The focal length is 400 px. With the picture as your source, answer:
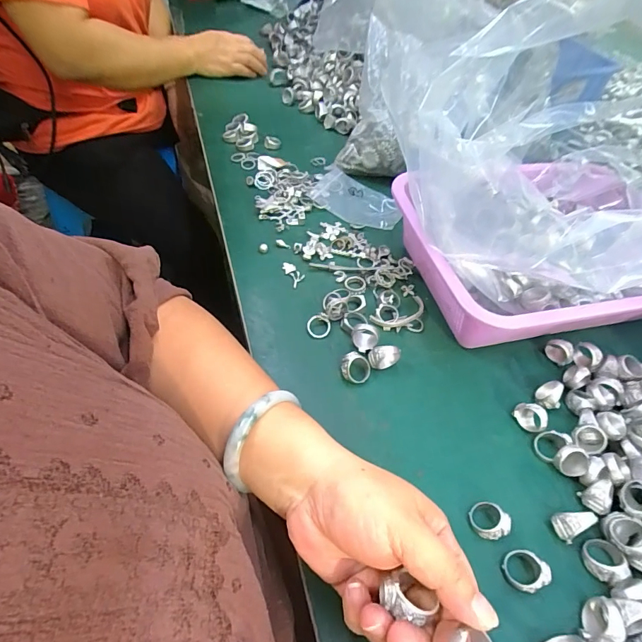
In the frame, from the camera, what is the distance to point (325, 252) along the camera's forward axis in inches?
18.26

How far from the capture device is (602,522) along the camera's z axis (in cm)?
30.5

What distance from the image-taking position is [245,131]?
589mm

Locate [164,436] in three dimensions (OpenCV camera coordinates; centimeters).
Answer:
(-7.7, 5.7, 19.7)

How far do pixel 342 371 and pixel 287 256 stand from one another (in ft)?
0.53

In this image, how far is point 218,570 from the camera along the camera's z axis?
18.8cm

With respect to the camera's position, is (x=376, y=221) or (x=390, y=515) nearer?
(x=390, y=515)

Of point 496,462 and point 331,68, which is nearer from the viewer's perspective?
point 496,462

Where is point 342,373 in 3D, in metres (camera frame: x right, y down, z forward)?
(0.020, 0.047, 0.363)

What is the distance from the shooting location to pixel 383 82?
545 millimetres

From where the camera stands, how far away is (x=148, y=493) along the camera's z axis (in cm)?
17.1

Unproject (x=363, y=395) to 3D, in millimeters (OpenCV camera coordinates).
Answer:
(38, 67, 363)

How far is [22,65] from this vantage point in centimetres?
65.6

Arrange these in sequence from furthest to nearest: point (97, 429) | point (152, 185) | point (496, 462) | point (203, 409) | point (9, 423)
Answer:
point (152, 185)
point (496, 462)
point (203, 409)
point (97, 429)
point (9, 423)

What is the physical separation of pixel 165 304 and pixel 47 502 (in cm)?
17.3

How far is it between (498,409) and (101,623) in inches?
12.97

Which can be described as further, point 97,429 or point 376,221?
point 376,221

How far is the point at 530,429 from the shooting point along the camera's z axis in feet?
1.15

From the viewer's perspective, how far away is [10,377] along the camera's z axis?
0.15m

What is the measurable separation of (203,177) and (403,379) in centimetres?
84.6

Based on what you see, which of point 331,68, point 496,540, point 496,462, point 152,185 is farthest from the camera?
point 152,185

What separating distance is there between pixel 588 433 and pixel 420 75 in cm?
44.7

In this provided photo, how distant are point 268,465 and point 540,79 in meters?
0.62
